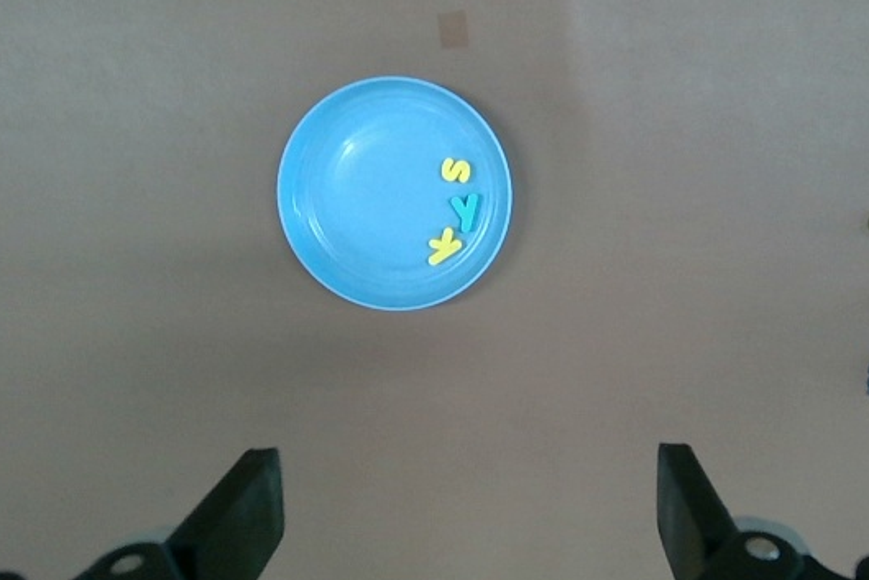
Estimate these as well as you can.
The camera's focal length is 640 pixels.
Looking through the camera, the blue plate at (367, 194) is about 0.558 meters away.
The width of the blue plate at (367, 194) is 0.197 meters.
